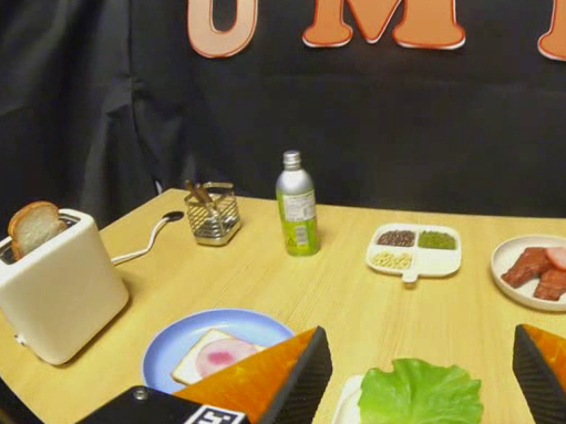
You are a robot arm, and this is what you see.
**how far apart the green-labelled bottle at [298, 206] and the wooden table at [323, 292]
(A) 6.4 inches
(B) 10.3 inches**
(A) 6.4 inches

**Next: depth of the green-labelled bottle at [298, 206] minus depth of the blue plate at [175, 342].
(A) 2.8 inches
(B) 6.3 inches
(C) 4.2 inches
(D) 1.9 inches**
(B) 6.3 inches

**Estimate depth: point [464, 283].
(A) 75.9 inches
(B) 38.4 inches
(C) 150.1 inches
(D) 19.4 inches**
(D) 19.4 inches

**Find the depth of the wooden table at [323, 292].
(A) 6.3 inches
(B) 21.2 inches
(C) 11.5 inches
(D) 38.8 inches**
(B) 21.2 inches

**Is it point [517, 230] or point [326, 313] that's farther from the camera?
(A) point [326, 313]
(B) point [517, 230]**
(B) point [517, 230]

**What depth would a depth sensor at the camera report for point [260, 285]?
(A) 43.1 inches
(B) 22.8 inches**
(B) 22.8 inches

